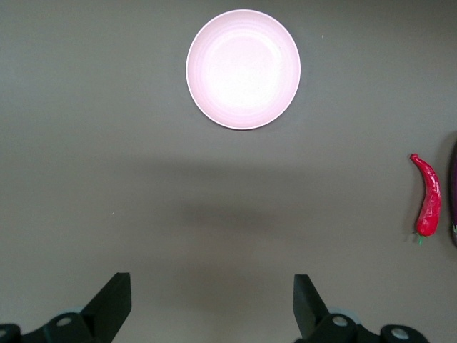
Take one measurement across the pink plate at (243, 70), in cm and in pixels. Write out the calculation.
True size ≈ 19.8 cm
Edge pixels: (186, 69), (300, 69)
Apparent size = 300 - 186 = 114 px
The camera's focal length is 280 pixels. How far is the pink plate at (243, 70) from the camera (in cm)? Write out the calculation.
Distance from the camera = focal length · true size / apparent size = 280 · 19.8 / 114 = 48.6 cm
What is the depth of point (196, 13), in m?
0.481
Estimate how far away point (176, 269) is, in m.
0.575
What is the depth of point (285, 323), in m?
0.595
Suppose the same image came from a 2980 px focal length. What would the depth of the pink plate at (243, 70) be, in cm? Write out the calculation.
Distance from the camera = focal length · true size / apparent size = 2980 · 19.8 / 114 = 517.6 cm
